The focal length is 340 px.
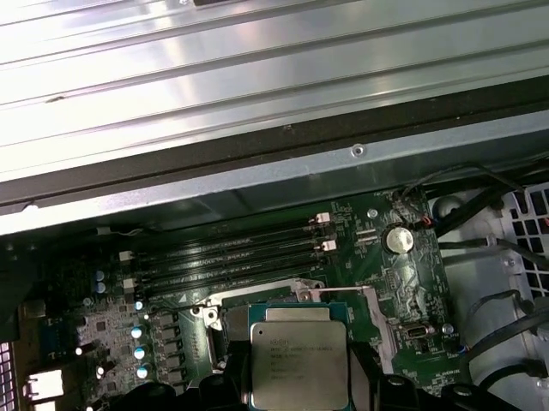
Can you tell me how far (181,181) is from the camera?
0.116 m

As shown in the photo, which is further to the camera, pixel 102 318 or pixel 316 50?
pixel 316 50

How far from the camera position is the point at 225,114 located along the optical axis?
0.983 ft

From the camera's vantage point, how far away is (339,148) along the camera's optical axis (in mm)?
116

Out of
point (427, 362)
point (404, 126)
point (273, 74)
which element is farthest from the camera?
point (273, 74)

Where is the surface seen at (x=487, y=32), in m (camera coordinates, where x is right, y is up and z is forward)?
(0.190, 0.159, 0.298)

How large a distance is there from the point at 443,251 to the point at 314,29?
0.729ft

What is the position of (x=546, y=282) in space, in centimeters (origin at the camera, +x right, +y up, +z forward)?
(19.6, -5.2, 24.1)

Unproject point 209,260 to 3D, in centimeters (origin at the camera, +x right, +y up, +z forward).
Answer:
(-4.9, -3.9, 26.1)

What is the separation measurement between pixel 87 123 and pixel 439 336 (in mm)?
341

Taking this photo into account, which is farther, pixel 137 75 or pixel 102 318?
pixel 137 75

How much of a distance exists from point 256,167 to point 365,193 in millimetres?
167

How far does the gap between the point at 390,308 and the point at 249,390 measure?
150mm

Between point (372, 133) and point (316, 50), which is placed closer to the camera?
point (372, 133)

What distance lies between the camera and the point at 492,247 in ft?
0.885

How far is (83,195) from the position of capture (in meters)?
0.116

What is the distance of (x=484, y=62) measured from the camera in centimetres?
29.6

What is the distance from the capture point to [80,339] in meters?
0.258

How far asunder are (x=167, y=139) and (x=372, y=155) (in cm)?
22.8

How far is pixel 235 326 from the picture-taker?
25.1 centimetres

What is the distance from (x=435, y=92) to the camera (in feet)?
0.972

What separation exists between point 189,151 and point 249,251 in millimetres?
153

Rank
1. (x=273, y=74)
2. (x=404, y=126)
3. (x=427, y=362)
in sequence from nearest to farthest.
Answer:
(x=404, y=126), (x=427, y=362), (x=273, y=74)
